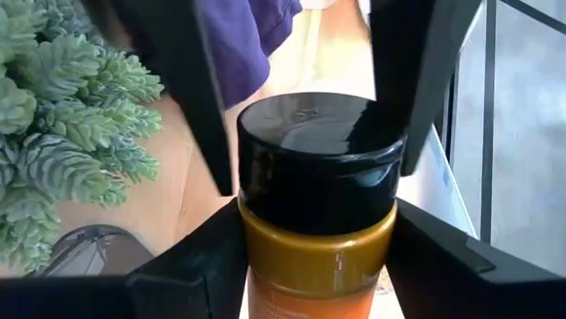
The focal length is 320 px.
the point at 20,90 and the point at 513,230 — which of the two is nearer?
the point at 20,90

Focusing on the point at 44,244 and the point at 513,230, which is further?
the point at 513,230

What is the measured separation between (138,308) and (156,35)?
6.0 centimetres

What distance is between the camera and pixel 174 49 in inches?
2.95

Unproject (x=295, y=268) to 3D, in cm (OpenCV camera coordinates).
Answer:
(0.3, 2.8, 8.1)

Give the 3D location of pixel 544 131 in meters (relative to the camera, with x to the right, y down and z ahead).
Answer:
(1.478, -0.160, 1.790)

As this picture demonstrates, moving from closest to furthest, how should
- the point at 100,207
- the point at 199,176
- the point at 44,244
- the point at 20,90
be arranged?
1. the point at 20,90
2. the point at 44,244
3. the point at 100,207
4. the point at 199,176

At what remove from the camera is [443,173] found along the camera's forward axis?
275 millimetres

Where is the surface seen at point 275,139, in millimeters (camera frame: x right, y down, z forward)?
(-2, -5, 76)

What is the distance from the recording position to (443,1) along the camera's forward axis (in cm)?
8.3

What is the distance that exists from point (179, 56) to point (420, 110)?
2.69 inches

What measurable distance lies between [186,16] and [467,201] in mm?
1708

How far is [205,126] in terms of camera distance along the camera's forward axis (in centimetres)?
8.5

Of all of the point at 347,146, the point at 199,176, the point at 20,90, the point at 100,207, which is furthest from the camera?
the point at 199,176

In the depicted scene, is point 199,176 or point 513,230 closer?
point 199,176

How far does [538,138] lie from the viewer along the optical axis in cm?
176.5

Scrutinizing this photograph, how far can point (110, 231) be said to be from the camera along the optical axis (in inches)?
8.77

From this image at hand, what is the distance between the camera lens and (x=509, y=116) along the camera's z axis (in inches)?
66.49

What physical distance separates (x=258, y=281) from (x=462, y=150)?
1.689 m

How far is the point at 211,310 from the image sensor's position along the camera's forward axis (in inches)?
2.57

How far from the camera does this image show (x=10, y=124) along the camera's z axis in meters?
0.103

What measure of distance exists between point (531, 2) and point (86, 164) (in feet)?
8.312
